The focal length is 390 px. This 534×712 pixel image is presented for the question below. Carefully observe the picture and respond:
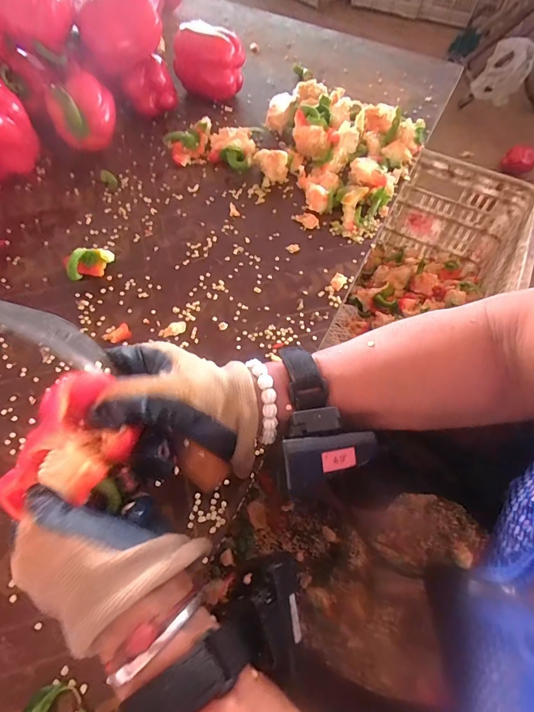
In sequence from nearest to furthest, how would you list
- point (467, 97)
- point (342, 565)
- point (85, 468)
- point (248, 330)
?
point (85, 468) → point (248, 330) → point (342, 565) → point (467, 97)

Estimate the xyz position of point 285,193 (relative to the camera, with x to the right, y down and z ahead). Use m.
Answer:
(0.023, -0.205, 0.490)

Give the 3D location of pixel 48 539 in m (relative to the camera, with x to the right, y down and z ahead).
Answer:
(-0.115, 0.096, 0.204)

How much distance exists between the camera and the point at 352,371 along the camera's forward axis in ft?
0.919

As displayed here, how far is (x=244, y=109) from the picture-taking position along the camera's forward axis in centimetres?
56.6

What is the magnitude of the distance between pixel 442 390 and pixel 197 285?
0.269 metres

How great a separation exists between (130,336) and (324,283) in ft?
0.700

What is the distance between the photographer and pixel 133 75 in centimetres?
48.9

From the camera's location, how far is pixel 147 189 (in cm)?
48.6

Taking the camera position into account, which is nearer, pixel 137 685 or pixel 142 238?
pixel 137 685

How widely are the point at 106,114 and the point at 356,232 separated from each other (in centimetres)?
34.2

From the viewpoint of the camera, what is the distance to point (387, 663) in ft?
1.928

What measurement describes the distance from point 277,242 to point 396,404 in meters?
0.251

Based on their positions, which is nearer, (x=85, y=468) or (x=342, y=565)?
(x=85, y=468)

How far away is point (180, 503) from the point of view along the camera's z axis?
32.1 cm

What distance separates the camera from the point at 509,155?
110.3 cm

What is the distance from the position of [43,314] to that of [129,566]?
0.172 metres

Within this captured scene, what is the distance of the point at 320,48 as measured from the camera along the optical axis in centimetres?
64.2

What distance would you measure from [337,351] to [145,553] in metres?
0.183

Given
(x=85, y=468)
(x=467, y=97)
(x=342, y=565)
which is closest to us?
(x=85, y=468)

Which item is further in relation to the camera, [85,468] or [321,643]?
[321,643]

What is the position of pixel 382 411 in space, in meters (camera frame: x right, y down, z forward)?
(0.086, 0.041, 0.288)

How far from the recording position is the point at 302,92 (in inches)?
21.23
